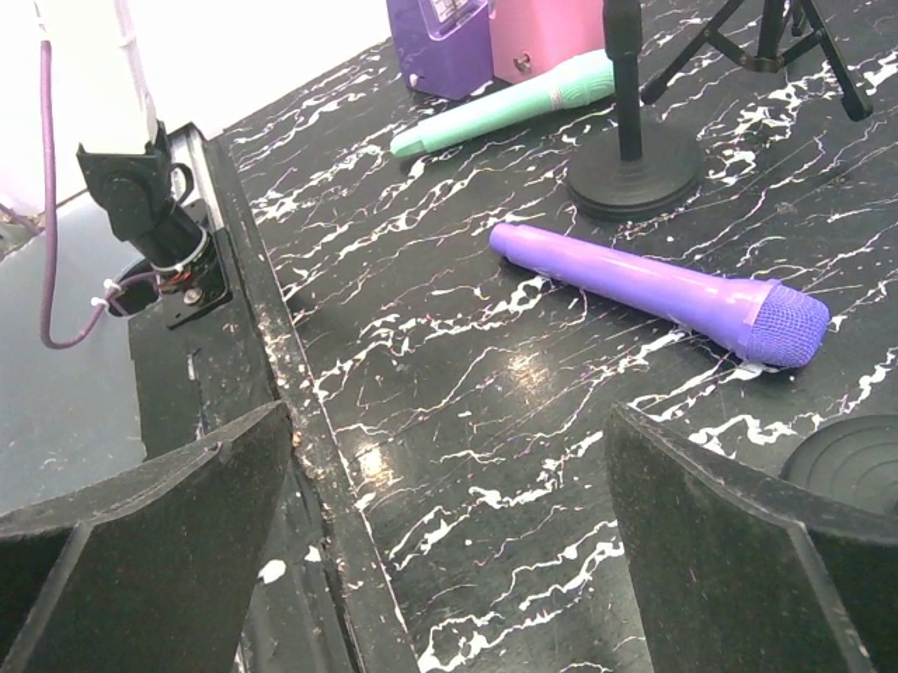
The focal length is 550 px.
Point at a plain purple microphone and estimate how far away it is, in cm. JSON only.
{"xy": [765, 321], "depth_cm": 30.1}
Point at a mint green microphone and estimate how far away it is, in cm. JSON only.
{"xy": [581, 80], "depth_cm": 50.7}
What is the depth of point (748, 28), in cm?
53.0
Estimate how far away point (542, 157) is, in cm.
51.0
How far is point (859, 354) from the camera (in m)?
0.318
